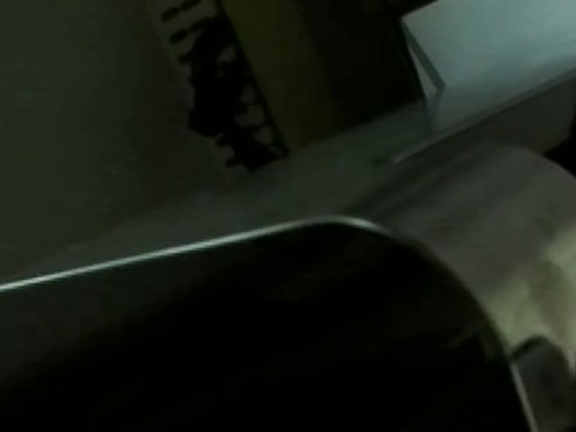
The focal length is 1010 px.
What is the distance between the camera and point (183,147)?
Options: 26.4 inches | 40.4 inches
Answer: 26.4 inches
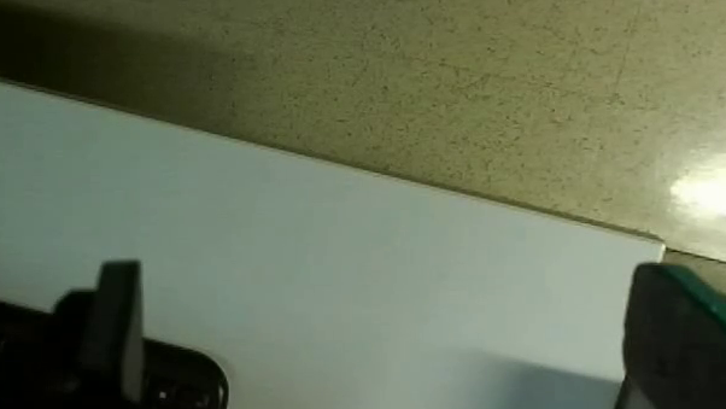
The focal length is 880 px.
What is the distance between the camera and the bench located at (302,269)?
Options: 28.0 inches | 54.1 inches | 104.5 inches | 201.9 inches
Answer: 28.0 inches
